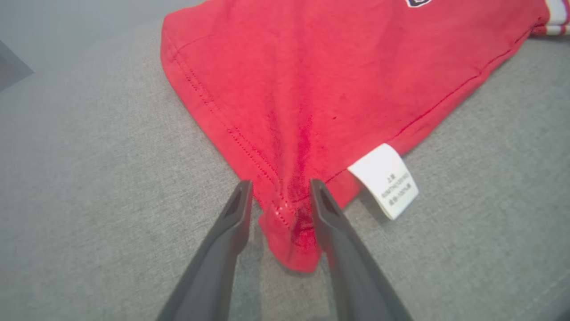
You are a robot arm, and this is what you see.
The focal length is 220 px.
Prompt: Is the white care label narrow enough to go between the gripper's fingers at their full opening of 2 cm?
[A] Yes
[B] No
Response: [B] No

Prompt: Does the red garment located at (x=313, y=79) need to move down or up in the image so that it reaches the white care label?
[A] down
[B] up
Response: [A] down

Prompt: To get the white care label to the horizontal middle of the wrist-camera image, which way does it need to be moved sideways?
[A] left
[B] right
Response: [A] left

